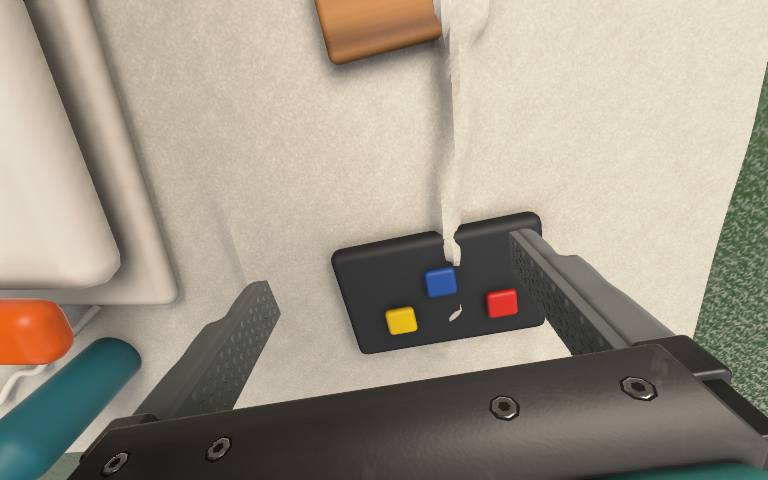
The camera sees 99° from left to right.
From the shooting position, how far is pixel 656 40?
27.9 cm

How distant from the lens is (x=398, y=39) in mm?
261

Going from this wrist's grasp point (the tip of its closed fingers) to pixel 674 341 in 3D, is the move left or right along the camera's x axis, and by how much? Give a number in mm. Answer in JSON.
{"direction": "right", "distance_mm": 61}

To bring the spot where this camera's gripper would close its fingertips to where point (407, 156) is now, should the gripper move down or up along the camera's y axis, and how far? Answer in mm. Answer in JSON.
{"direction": "up", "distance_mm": 98}

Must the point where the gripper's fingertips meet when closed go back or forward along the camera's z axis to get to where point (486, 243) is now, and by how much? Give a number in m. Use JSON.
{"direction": "forward", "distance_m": 0.178}

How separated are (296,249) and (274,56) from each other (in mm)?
188

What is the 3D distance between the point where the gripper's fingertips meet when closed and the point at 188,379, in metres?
0.085

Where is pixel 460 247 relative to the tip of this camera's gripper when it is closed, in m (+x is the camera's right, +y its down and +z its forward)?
(0.076, -0.009, 0.180)

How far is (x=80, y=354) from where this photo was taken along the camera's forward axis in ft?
1.280

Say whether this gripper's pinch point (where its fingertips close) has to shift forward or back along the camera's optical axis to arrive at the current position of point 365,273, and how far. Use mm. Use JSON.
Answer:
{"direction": "forward", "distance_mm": 194}

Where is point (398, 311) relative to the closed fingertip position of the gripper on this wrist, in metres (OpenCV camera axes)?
(0.014, 0.061, 0.204)

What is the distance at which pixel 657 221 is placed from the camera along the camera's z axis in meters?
0.345

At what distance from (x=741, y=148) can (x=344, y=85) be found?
382 mm

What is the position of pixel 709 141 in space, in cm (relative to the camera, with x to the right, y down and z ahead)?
(31.0, -9.4, 31.2)

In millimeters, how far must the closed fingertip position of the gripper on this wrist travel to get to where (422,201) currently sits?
195

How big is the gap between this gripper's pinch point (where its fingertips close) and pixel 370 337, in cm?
24.9

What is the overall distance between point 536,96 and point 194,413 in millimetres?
334

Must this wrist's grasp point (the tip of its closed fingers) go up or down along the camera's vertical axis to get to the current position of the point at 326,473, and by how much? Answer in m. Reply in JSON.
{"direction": "down", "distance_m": 0.020}

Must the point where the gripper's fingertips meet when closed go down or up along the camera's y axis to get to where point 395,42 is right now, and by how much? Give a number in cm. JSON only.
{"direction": "up", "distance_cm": 17.4}

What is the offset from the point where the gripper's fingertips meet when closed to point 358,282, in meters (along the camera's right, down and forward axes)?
(-0.029, 0.029, 0.199)
